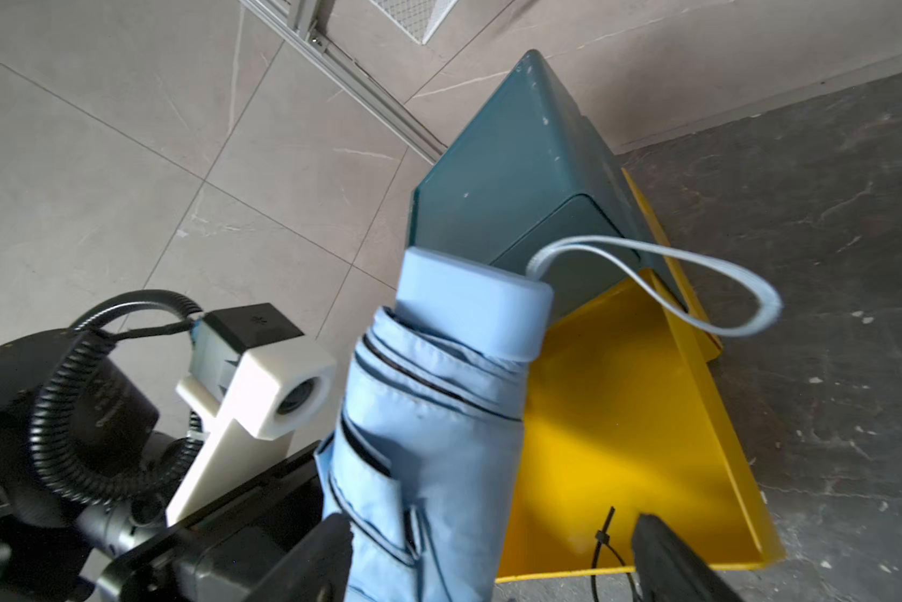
Is the pointing axis of your fingers within 0.6 inches of the light blue fabric umbrella near column 417, row 460? Write 1 for yes and 0 for no. -> 0
Looking down the gripper's axis, how far ahead of the tips is the light blue fabric umbrella near column 417, row 460? -> About 1.0 inches, forward only.
